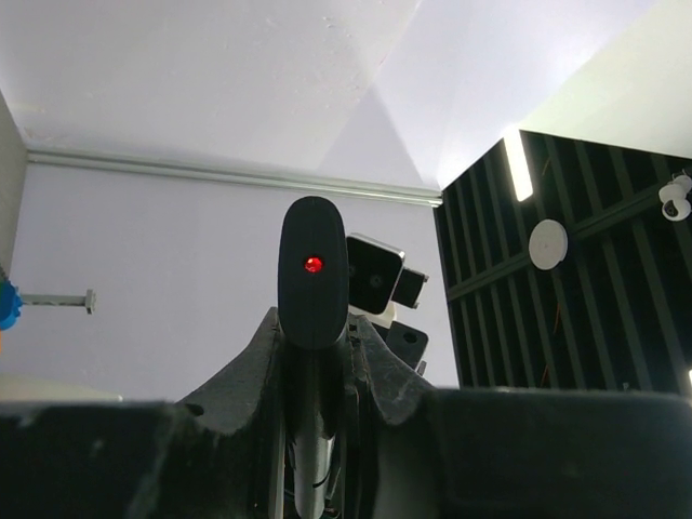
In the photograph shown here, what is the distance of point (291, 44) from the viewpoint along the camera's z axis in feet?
2.37

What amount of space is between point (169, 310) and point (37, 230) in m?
0.29

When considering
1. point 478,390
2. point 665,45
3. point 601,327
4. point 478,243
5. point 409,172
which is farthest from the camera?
point 478,243

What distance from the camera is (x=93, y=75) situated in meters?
0.73

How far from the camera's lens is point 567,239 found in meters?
2.16

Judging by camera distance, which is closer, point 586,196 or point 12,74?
point 12,74

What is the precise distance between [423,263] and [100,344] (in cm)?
74.0

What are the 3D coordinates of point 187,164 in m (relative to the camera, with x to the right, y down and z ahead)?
(-0.343, -0.204, 0.995)

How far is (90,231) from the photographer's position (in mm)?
896

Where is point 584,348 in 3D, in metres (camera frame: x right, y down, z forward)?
(1.107, 0.416, 2.199)

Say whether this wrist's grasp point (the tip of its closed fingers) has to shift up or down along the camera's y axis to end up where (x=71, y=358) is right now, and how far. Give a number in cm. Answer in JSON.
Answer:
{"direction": "down", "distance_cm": 15.8}

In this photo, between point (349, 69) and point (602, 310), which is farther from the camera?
point (602, 310)

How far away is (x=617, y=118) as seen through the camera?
3.603 ft

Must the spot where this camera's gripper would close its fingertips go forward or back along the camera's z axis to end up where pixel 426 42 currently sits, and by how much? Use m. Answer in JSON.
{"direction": "forward", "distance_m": 0.600}

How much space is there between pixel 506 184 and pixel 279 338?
9.123 ft

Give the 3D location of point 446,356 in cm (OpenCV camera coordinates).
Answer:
(23.5, 22.9, 111.1)

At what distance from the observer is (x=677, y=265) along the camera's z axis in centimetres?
190.1

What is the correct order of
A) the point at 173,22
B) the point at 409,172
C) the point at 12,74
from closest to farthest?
the point at 173,22 → the point at 12,74 → the point at 409,172

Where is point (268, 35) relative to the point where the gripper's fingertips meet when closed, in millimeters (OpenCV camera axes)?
(-109, -358, 552)

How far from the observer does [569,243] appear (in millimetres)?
2177

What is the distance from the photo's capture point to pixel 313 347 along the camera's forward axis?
0.09 metres

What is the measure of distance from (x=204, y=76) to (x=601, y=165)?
1.97 m

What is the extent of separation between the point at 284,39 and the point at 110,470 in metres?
0.77

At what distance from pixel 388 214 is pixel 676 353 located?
1.41 meters

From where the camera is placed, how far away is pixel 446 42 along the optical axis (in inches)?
29.65

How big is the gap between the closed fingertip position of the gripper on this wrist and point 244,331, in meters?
0.83

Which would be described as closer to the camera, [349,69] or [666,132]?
[349,69]
